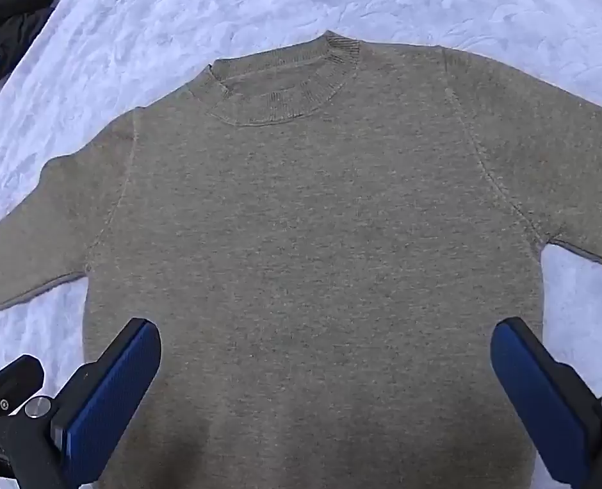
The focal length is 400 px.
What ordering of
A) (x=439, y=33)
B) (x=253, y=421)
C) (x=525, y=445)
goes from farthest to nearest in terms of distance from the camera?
(x=439, y=33), (x=253, y=421), (x=525, y=445)

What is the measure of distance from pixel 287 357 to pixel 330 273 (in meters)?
0.071

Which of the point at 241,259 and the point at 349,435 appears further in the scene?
the point at 241,259

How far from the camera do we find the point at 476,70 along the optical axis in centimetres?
29.9

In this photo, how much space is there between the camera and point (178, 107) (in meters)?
0.387

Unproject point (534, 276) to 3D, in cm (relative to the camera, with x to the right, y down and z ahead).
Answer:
(16.9, 2.7, 25.1)

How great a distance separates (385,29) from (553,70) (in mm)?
168

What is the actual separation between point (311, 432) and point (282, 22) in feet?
1.282

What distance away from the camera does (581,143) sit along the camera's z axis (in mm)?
262

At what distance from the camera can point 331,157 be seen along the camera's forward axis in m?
0.321

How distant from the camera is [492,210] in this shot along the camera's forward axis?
0.272 m

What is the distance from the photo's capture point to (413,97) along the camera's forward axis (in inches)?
12.33

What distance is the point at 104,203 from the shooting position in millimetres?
381

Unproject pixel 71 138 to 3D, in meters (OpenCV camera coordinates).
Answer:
(-0.300, -0.130, 0.435)

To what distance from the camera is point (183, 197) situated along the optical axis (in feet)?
1.159

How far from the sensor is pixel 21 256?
1.341ft

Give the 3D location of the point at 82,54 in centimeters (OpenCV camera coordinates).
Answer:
(-32.8, -27.0, 46.8)

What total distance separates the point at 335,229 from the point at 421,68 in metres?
0.165

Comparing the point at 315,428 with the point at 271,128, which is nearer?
the point at 315,428

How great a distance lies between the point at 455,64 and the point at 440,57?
0.050 feet

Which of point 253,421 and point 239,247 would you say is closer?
point 253,421

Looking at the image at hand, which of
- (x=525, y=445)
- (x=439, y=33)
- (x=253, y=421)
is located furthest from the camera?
(x=439, y=33)

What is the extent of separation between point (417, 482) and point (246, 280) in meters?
0.204
